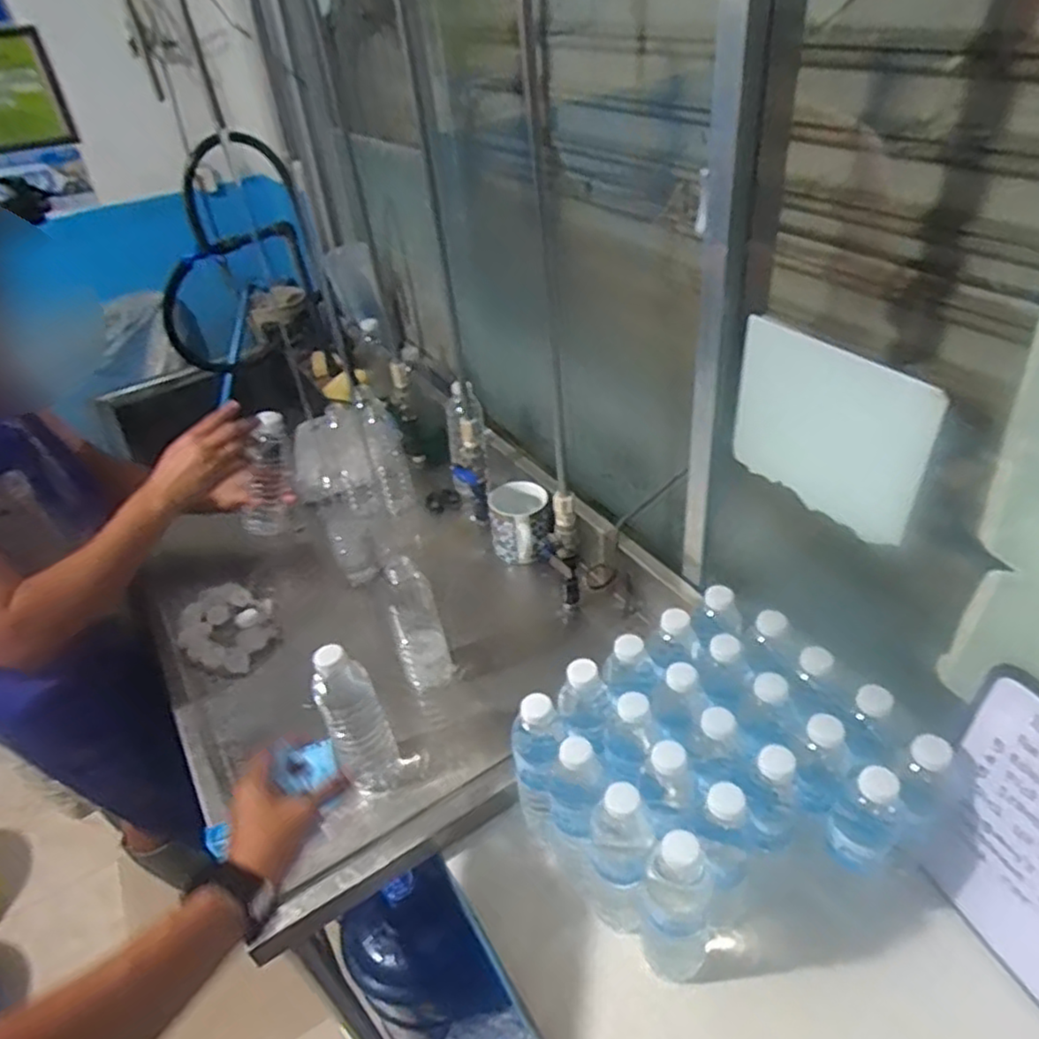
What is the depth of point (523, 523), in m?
1.062
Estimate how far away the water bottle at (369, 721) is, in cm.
78.1
